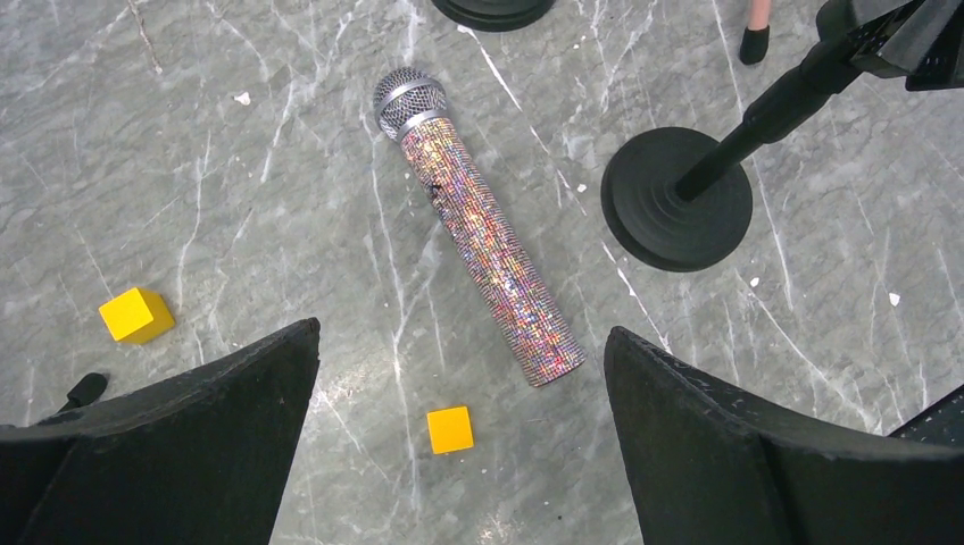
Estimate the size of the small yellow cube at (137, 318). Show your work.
True size ≈ 3.3 cm
Edges: (123, 293), (149, 339)
Size in pixels = sqrt((149 - 123)^2 + (339 - 293)^2) = 53 px
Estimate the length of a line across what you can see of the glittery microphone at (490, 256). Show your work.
True size ≈ 22.3 cm
Edges: (392, 71), (555, 378)
Size in pixels = sqrt((555 - 392)^2 + (378 - 71)^2) = 348 px
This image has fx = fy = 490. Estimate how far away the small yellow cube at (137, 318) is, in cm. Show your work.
Depth = focal length * true size / size in pixels = 490 * 3.3 / 53 = 30.5 cm
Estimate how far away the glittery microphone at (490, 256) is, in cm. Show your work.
Depth = focal length * true size / size in pixels = 490 * 22.3 / 348 = 31.4 cm
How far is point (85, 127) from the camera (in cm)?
34.9
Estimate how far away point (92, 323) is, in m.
0.319
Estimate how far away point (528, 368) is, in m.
0.304
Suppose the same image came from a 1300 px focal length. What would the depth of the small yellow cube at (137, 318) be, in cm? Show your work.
Depth = focal length * true size / size in pixels = 1300 * 3.3 / 53 = 80.9 cm
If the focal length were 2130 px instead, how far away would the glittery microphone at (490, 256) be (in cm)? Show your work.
Depth = focal length * true size / size in pixels = 2130 * 22.3 / 348 = 136.5 cm
